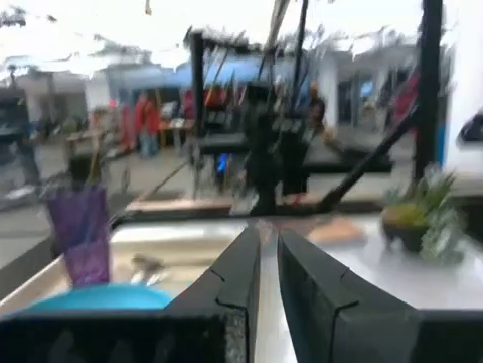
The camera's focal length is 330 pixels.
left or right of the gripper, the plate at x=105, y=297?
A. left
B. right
A. left
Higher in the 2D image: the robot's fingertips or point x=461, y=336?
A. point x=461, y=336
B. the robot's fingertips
B. the robot's fingertips
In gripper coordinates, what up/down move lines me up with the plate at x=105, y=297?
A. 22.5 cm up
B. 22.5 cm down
B. 22.5 cm down
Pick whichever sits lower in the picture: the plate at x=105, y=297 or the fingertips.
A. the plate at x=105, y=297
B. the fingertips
A. the plate at x=105, y=297
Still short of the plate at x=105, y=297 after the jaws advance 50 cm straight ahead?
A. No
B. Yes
A. No
